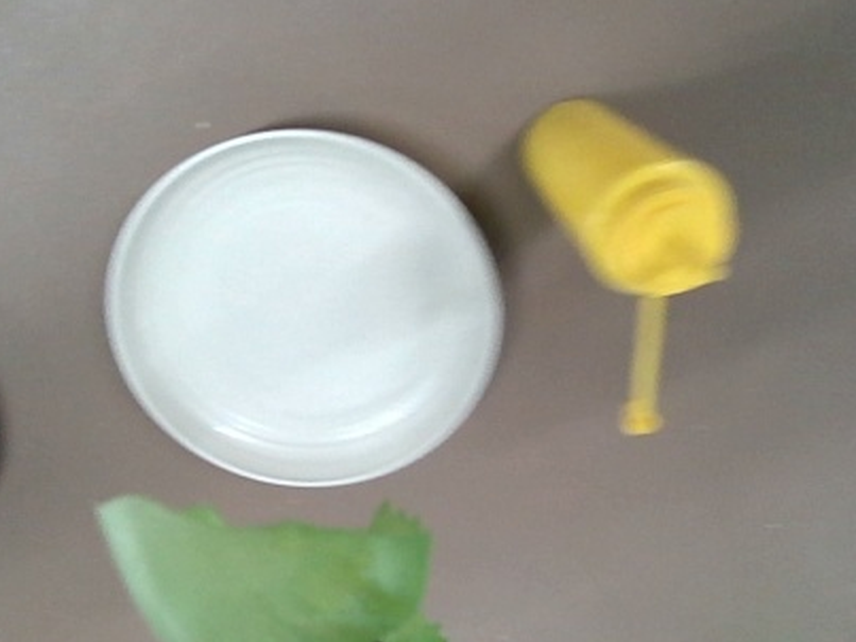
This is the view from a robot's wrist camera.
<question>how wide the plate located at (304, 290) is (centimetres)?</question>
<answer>20.3 cm.</answer>
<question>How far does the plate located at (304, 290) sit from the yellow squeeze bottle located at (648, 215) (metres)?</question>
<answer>0.212 m.</answer>
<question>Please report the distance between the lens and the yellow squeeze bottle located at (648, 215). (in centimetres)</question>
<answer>26.8 cm.</answer>
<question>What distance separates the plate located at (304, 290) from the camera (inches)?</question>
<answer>17.2 in.</answer>
